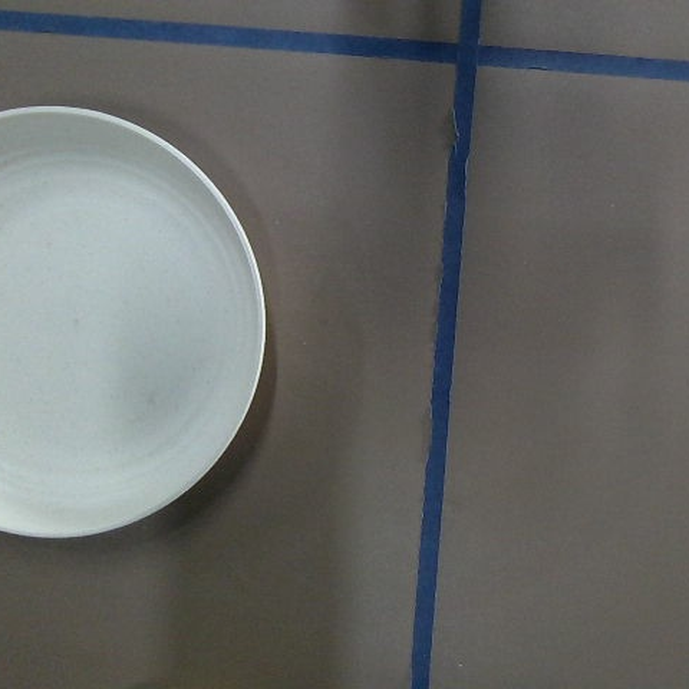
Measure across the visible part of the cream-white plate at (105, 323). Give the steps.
Actual size ≈ 19.5 cm
Opposite edges: (125, 121), (125, 526)
Size in pixels = 526 − 121 = 405 px
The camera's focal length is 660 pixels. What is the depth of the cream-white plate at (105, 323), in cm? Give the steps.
Distance = focal length × actual size ÷ size in pixels = 660 × 19.5 ÷ 405 = 31.8 cm
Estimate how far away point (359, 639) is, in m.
0.34
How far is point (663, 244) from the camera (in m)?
0.34
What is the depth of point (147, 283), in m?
0.34
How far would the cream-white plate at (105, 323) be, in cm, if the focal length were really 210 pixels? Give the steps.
Distance = focal length × actual size ÷ size in pixels = 210 × 19.5 ÷ 405 = 10.1 cm
